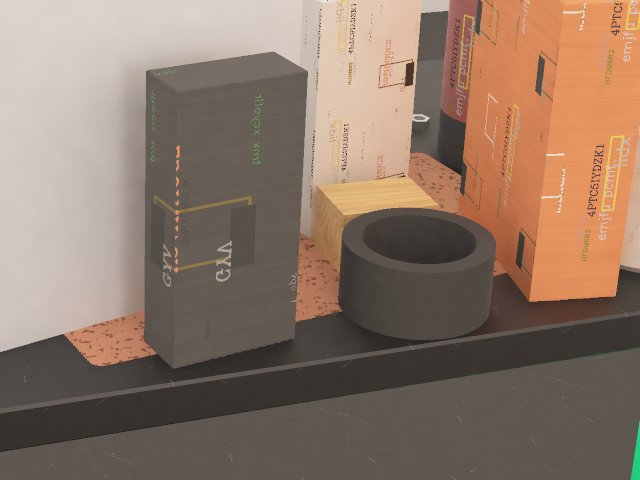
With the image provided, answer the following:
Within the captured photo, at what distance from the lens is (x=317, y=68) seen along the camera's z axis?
113.6 cm

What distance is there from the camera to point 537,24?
1.073m

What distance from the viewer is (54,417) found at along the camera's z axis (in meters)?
0.972

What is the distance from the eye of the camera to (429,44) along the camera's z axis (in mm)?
3885

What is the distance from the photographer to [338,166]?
1180mm

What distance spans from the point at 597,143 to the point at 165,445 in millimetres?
1276

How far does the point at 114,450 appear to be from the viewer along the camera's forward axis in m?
2.224

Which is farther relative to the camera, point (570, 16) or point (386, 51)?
point (386, 51)

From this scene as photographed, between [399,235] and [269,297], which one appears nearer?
[269,297]

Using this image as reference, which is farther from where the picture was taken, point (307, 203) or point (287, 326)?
point (307, 203)

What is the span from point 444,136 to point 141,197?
0.366 metres

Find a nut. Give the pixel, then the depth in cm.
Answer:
[420, 122], 139.7 cm

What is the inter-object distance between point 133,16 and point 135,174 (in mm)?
103

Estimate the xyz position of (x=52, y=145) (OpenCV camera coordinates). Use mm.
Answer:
(-160, -56, 986)

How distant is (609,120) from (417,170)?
0.893 feet

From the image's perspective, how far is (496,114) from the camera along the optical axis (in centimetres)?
115.8

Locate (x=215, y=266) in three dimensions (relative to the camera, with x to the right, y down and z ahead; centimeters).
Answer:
(-6.3, 1.6, 99.5)

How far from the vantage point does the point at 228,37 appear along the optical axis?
1038 mm
